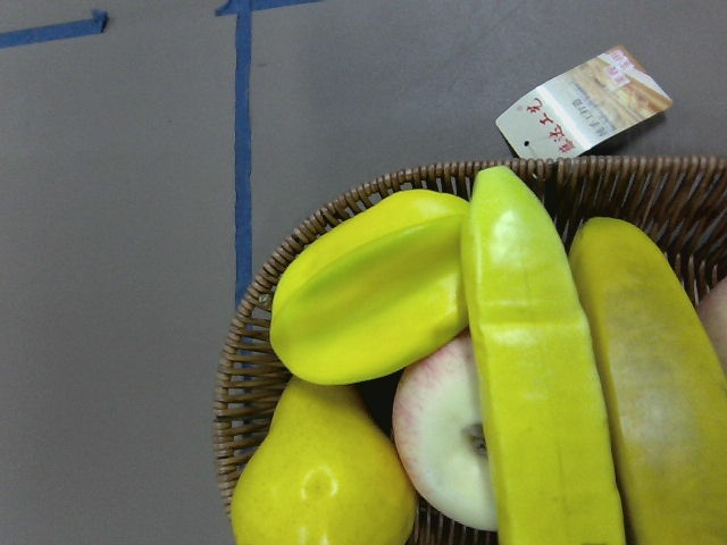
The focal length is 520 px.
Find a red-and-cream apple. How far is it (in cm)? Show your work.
Location: (437, 414)
Edges: (428, 355), (450, 517)
Size in the image = √((450 - 428)² + (517 - 355)²) = 163 px
True size ≈ 5.9 cm
Depth = focal length · true size / size in the image = 520 · 5.9 / 163 = 18.8 cm
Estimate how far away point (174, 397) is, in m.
0.294
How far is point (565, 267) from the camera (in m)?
0.162
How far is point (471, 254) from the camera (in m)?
0.166
